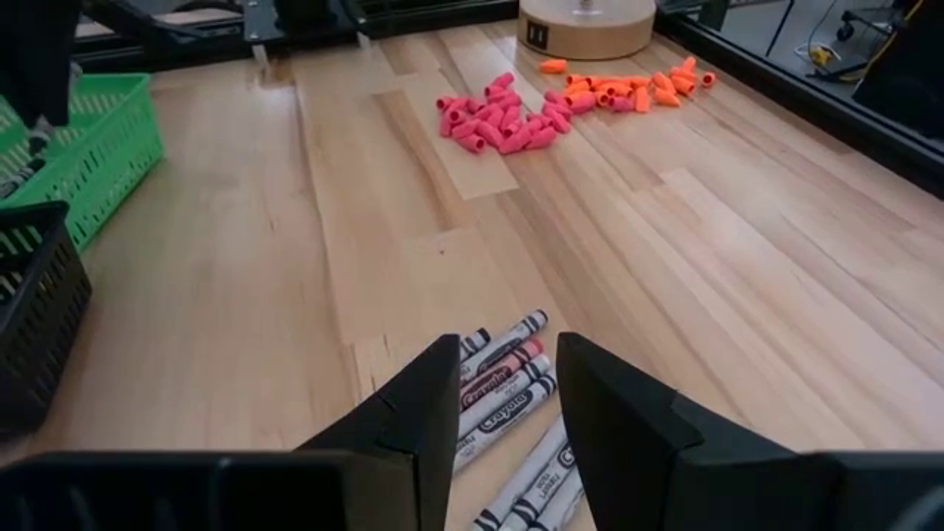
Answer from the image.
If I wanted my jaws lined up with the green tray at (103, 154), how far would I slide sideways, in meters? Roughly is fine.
0.24 m to the left
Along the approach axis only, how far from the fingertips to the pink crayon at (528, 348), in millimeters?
108 mm
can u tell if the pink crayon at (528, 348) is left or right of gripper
right
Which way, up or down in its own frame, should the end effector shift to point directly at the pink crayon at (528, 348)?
down
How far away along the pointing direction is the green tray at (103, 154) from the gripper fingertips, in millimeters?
211 mm
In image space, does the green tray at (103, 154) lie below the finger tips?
no
